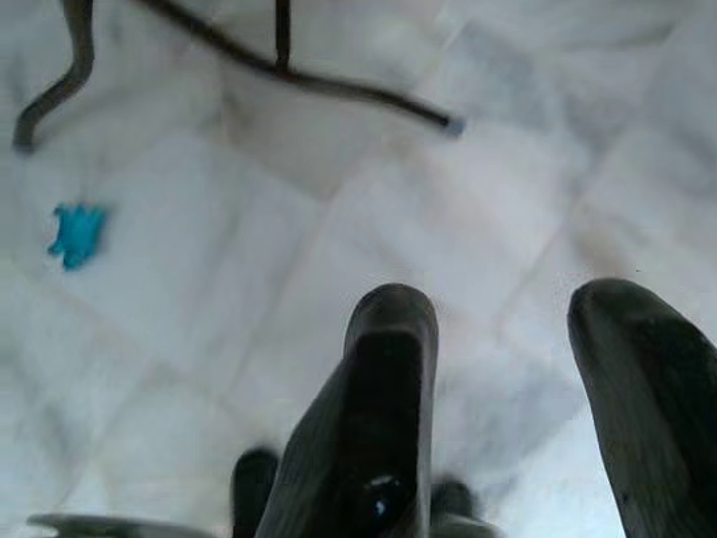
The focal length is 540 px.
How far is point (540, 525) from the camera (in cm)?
63.3
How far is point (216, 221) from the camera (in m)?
0.722
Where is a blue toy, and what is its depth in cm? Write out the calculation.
Position in the image: (81, 223)
Edges: (70, 270), (80, 204)
Apparent size = √((80 - 70)² + (270 - 204)²) = 67 px
Physical size ≈ 9.2 cm
Depth = focal length × physical size / apparent size = 540 × 9.2 / 67 = 74.1 cm
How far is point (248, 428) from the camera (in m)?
0.664
